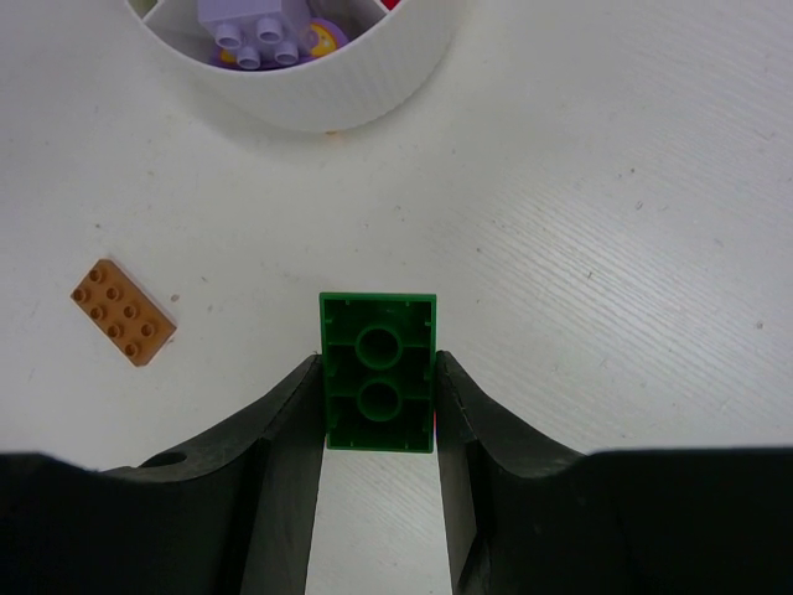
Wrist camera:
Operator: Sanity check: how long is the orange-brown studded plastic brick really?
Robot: 2.5 inches
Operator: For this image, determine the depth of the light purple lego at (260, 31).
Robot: 6.8 inches
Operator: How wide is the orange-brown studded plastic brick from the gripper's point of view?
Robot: 1.3 inches
